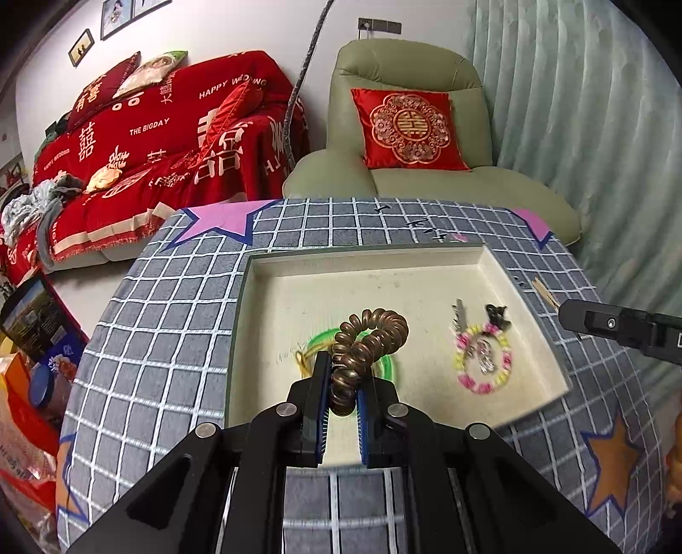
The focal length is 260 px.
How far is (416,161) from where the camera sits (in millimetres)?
841

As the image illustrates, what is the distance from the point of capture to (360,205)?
1.386 feet

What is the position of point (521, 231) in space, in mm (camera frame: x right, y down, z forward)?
(332, -113, 404)

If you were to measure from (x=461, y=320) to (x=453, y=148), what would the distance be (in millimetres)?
888

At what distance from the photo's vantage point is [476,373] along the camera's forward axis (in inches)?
8.41

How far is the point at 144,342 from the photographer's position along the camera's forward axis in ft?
0.745

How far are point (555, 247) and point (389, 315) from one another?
0.454 meters

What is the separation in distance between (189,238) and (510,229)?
1.820 ft

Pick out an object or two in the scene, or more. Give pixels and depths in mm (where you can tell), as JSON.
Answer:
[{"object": "red blanket", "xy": [162, 141], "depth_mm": 1025}, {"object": "silver clip", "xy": [458, 313], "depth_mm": 261}, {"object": "brown spiral hair tie", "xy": [368, 341]}, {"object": "green armchair", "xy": [408, 127], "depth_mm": 813}, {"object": "pink-and-yellow bead bracelet", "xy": [481, 366]}, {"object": "cream-lined tray", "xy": [366, 264], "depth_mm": 301}]

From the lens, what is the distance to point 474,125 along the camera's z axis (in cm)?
91.1

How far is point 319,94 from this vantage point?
1.172 m

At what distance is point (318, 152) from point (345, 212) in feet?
1.614

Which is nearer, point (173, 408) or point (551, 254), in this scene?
point (173, 408)

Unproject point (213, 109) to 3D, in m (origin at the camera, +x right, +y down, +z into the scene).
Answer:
(-0.683, -0.952, 1.002)

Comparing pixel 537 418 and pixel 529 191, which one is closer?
pixel 537 418

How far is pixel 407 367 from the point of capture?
0.220m

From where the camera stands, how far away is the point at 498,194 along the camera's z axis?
2.378 ft

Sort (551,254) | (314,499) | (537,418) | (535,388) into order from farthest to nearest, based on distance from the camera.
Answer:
1. (551,254)
2. (535,388)
3. (537,418)
4. (314,499)
